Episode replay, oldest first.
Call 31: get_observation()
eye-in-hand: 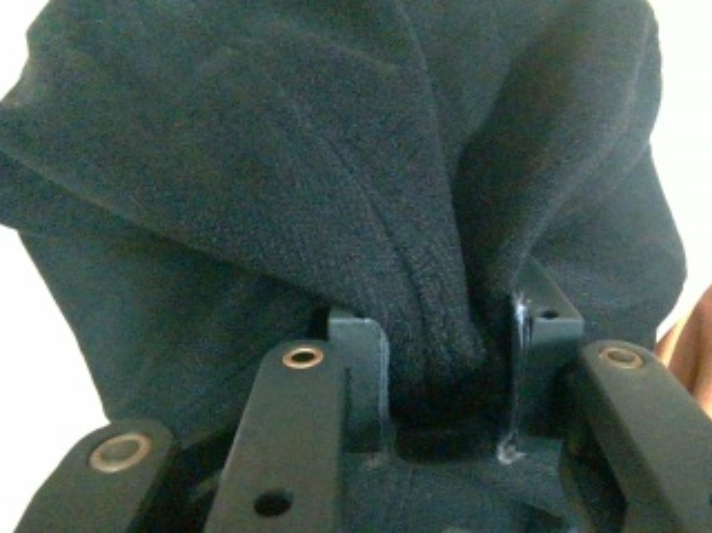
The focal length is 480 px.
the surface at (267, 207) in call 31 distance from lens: 4 inches.
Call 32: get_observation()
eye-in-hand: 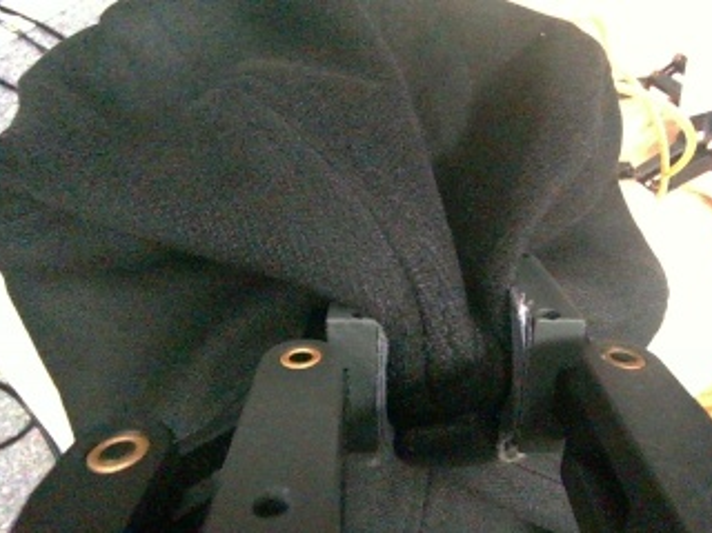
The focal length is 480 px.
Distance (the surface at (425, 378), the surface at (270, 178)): 2 inches.
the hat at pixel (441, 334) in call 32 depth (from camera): 3 inches.
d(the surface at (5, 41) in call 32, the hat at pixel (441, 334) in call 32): 53 inches.
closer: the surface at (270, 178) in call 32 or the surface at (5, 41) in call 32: The surface at (270, 178) in call 32.
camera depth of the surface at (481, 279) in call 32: 4 inches.
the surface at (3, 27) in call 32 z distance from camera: 42 inches.
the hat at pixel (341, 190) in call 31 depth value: 4 inches.
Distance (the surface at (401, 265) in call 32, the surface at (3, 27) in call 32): 53 inches.
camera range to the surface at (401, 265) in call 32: 3 inches.
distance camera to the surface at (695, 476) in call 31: 2 inches.
